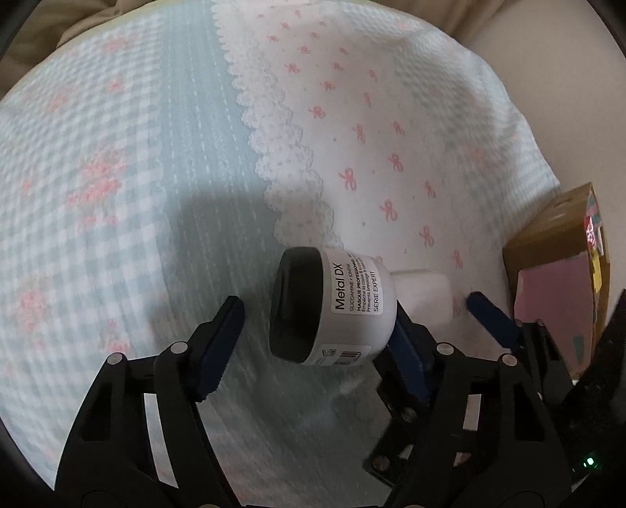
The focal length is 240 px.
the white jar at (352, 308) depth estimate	8.2 centimeters
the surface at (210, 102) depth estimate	13.8 centimeters
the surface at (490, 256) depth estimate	17.4 centimeters
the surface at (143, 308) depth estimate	9.8 centimeters
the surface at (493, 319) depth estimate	13.0 centimeters
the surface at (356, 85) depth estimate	17.8 centimeters
